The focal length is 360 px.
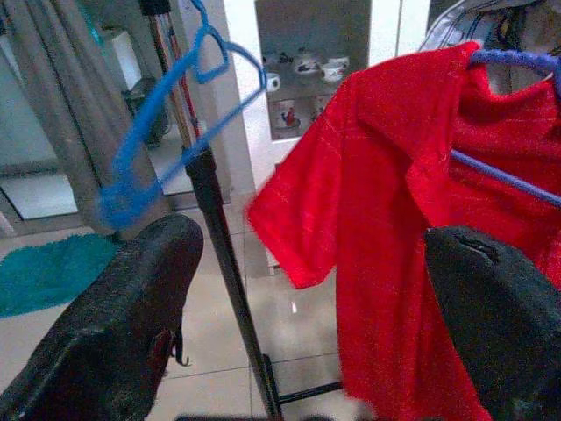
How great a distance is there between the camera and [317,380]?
0.852 metres

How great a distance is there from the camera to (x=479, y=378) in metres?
0.076

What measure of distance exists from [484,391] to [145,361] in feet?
0.227

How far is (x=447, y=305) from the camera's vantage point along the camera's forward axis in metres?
0.090

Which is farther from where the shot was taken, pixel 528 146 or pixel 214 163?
pixel 214 163

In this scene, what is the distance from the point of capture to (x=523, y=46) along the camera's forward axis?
0.394 m

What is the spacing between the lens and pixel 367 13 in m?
0.722

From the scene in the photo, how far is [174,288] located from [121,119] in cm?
102.9

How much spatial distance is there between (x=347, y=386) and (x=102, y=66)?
0.930 meters

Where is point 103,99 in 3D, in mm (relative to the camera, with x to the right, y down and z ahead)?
(-472, -301, 938)

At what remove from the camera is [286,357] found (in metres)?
0.904

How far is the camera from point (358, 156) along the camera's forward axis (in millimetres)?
357

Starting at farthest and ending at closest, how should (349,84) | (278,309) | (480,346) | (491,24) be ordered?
1. (278,309)
2. (491,24)
3. (349,84)
4. (480,346)

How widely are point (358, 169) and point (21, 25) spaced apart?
0.908m

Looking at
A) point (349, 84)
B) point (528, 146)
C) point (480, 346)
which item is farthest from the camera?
point (349, 84)

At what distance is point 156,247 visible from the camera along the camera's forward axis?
0.078m

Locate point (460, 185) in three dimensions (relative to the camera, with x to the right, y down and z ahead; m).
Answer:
(0.152, -0.023, 0.298)

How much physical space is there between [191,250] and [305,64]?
2.913 feet

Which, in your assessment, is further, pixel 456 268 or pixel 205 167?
pixel 205 167

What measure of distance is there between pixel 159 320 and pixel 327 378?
877mm

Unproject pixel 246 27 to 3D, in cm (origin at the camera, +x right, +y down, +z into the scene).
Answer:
(-6.9, -36.8, 70.1)

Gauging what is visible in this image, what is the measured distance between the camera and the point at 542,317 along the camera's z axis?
2.41 inches

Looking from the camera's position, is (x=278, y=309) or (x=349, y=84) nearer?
(x=349, y=84)
